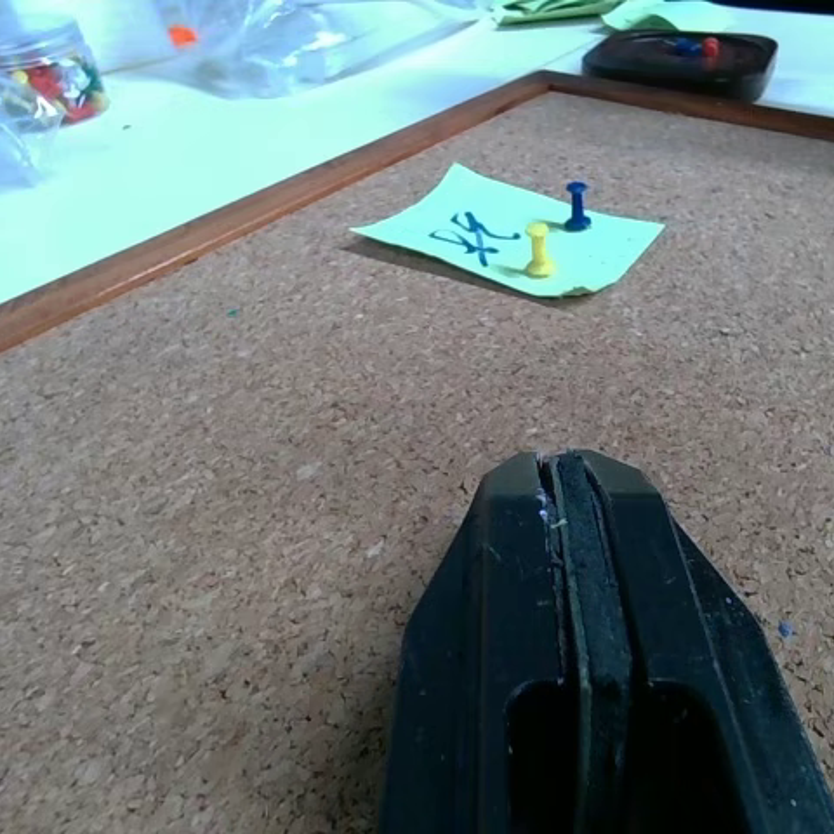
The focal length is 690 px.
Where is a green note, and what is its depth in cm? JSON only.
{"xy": [468, 225], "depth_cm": 20.6}
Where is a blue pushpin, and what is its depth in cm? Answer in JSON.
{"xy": [577, 221], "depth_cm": 20.0}
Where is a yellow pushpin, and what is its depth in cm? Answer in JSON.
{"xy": [542, 268], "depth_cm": 18.1}
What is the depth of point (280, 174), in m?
0.272
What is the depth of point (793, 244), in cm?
19.2
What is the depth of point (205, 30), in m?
0.374
